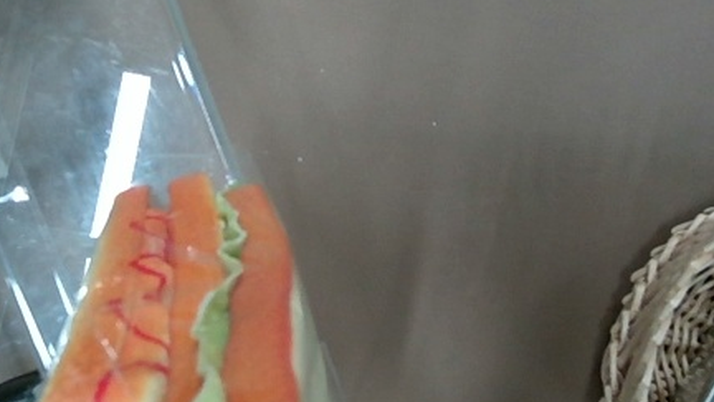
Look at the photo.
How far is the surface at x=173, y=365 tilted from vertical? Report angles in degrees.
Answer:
31
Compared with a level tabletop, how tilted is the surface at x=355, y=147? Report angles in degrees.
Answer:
0
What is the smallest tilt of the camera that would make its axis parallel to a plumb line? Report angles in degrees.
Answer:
8
